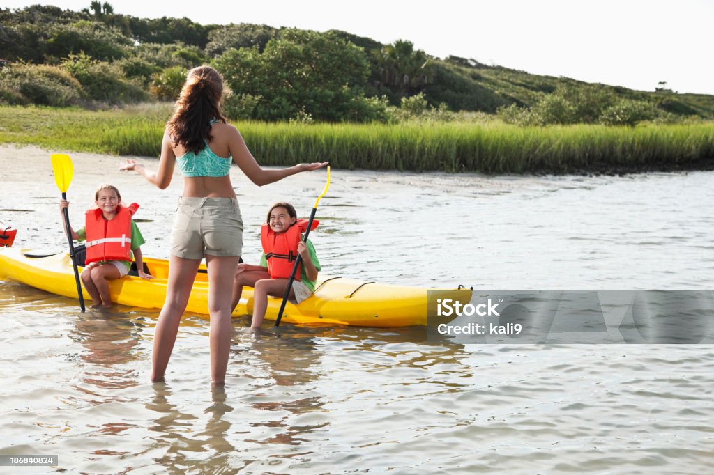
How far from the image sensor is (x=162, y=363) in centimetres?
391

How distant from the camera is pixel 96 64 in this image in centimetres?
2655

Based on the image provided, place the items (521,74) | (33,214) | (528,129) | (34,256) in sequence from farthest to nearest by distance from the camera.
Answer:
(521,74)
(528,129)
(33,214)
(34,256)

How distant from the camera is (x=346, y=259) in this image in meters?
7.56

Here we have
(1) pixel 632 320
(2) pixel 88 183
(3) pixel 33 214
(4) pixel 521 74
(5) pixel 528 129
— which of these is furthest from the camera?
(4) pixel 521 74

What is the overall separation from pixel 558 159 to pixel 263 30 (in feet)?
92.3

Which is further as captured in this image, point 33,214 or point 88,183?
point 88,183

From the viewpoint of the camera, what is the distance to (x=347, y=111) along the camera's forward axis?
69.1 feet

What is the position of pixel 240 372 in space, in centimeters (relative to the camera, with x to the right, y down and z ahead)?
(-64, 74, 430)

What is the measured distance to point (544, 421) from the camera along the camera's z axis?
3600 mm

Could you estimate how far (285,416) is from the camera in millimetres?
3631

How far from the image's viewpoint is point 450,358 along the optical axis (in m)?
4.68

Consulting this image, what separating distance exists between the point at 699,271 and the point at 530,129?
1088 centimetres

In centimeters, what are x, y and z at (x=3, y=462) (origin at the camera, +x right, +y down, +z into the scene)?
(-138, 87, 305)

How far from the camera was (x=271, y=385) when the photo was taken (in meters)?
4.10

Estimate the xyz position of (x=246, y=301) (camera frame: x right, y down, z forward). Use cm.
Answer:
(-79, 45, 559)

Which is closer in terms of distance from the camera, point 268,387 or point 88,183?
point 268,387

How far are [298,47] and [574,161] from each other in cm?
810

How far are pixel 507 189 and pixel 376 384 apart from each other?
10.0m

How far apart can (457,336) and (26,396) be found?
2.69 metres

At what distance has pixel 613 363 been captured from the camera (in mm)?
4555

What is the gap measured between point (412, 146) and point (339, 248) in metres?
7.28

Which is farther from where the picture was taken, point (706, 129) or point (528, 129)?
point (706, 129)
